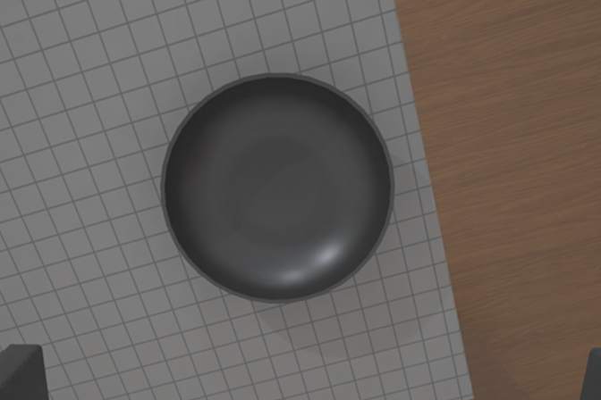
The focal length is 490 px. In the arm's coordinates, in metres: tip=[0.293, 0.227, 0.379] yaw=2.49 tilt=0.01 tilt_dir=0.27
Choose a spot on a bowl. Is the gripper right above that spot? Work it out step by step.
Bowl: pixel (277, 187)
Going straight down, the gripper lands at: (284, 174)
Error right in the picture ≈ -0.005 m
Error up in the picture ≈ -0.011 m
Picture right, in the arm's axes = (cos(yaw), sin(yaw)) = (cos(2.49), sin(2.49)) = (-0.795, 0.606)
Picture up, in the arm's axes = (-sin(yaw), cos(yaw)) = (-0.606, -0.795)
Move = error right · picture right + error up · picture up = -0.005 · (-0.795, 0.606) + (-0.011) · (-0.606, -0.795) = (0.011, 0.006) m
Target = tip + move = (0.293, 0.227) + (0.011, 0.006) = (0.304, 0.233) m
Distance to move = √(0.011² + 0.006²) = 0.013 m
Lined up (within 0.02 m)? 0.013 < 0.02, so yes
